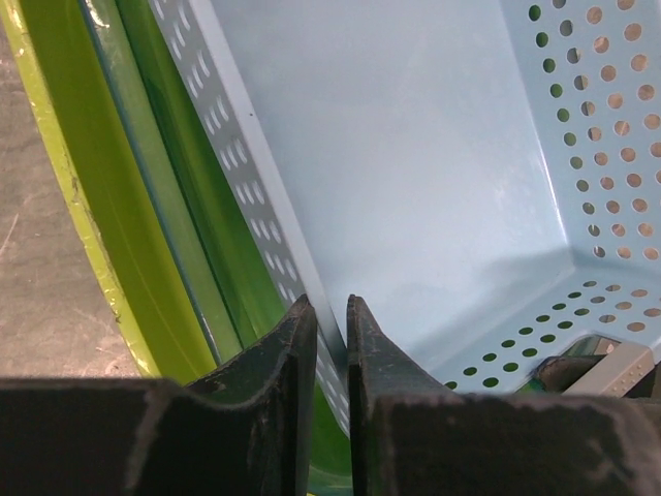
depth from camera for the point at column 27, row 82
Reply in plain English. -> The distance from the camera to the point at column 27, row 82 is 187 mm.
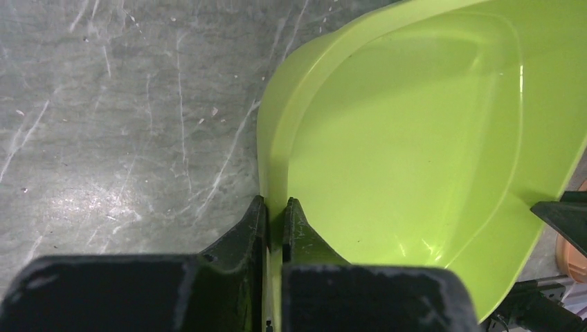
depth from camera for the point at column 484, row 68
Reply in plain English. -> The distance from the camera to the point at column 484, row 68 is 260 mm.
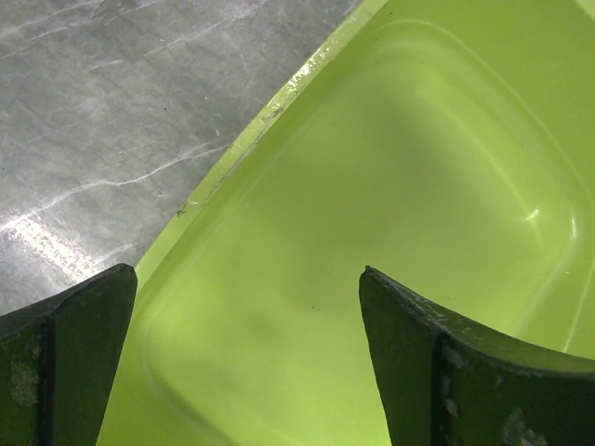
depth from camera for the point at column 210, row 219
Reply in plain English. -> The distance from the camera to the point at column 210, row 219 is 257 mm.
